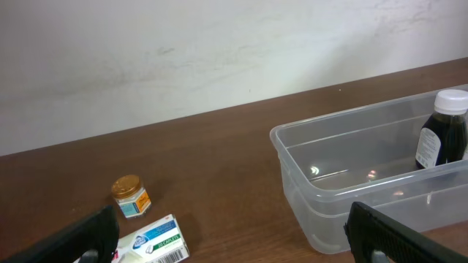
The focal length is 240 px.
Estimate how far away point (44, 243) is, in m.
0.06
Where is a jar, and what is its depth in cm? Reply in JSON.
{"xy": [130, 196], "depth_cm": 31.4}
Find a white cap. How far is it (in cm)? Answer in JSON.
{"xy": [450, 104], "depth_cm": 26.9}
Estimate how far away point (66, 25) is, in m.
0.48
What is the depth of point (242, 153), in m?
0.43
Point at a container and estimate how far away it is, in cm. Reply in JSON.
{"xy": [346, 150], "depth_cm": 33.5}
